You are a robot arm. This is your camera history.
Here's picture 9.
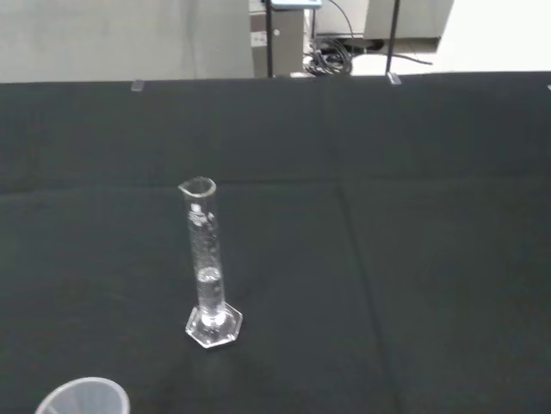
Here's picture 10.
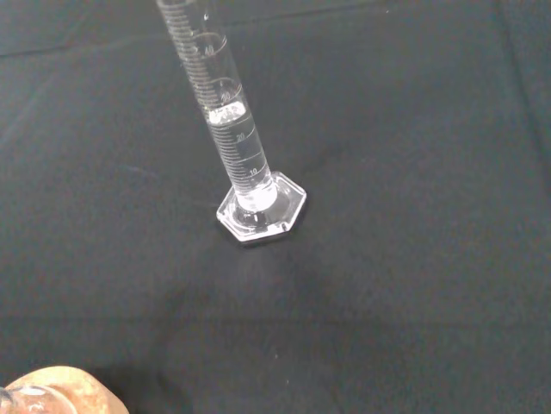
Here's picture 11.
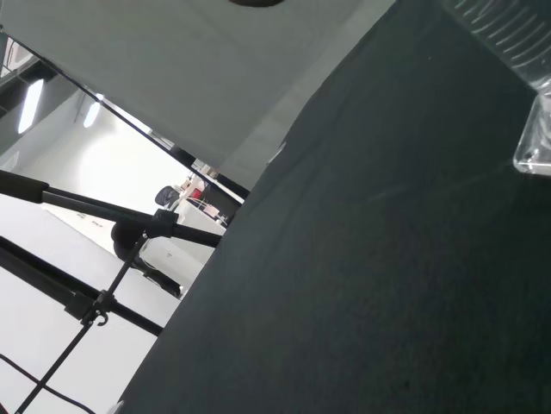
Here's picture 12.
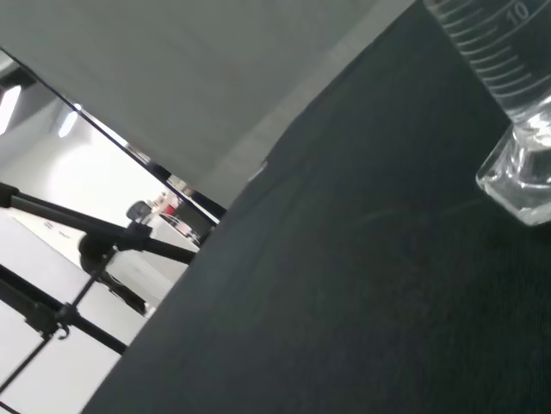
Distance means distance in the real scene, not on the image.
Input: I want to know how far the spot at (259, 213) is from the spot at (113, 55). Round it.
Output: Best guess: 1.77 m.
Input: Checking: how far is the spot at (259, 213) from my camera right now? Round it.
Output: 0.50 m, roughly.
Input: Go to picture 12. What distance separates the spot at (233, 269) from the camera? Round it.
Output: I'd say 0.41 m.
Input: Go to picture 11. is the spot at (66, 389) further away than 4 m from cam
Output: No.
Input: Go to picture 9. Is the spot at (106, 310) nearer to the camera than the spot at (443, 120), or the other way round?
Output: The closer one is the spot at (106, 310).
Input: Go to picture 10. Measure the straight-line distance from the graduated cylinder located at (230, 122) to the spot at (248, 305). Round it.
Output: About 0.11 m.
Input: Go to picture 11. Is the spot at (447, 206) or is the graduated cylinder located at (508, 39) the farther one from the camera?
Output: The spot at (447, 206) lies farther out.
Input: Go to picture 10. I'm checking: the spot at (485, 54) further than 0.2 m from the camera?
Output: Yes.
